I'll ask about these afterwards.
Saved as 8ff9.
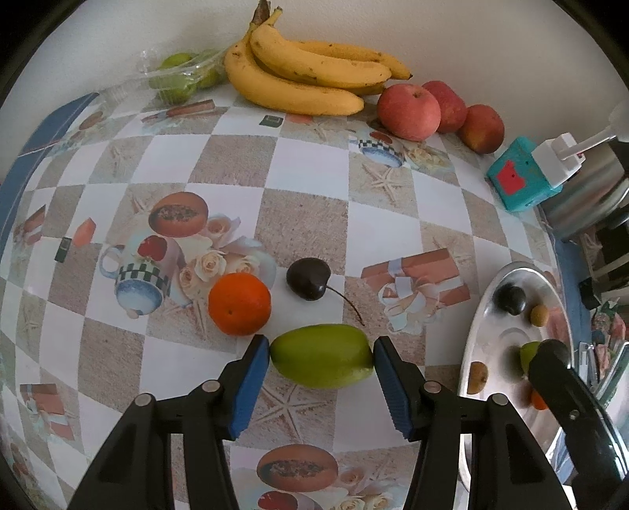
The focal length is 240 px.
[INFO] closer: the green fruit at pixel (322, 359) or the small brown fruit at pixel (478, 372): The green fruit.
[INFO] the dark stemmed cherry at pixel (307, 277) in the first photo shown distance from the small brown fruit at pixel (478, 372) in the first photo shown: 5.7 inches.
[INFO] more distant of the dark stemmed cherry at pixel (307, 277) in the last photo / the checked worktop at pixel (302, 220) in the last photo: The checked worktop.
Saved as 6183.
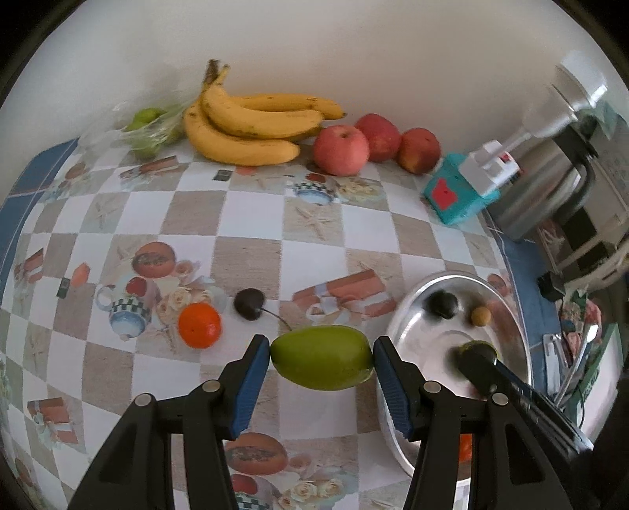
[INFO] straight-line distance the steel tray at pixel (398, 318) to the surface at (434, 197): 8.6 inches.
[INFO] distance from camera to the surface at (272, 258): 9.0 inches.
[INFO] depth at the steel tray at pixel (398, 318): 7.7 inches.
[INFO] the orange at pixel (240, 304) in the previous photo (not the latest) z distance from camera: 4.8 inches.
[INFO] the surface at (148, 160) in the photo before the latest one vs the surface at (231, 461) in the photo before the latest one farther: The surface at (148, 160) in the photo before the latest one.
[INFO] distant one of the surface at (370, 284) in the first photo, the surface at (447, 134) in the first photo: The surface at (447, 134) in the first photo.
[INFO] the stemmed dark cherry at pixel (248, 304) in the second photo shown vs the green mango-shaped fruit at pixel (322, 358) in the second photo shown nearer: The green mango-shaped fruit.
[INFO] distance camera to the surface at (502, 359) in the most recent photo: 9.2 inches.
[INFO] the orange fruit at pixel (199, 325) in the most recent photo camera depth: 6.4 inches.
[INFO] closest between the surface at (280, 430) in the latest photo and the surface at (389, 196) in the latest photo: The surface at (280, 430) in the latest photo.
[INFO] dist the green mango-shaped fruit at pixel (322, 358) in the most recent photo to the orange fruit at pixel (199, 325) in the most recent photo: 4.0 inches.
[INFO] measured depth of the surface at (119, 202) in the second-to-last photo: 5.9 inches.
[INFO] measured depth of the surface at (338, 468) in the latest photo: 6.2 inches.
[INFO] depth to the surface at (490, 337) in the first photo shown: 6.9 inches.
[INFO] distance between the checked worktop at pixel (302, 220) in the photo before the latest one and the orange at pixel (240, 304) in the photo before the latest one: 3.2 inches.
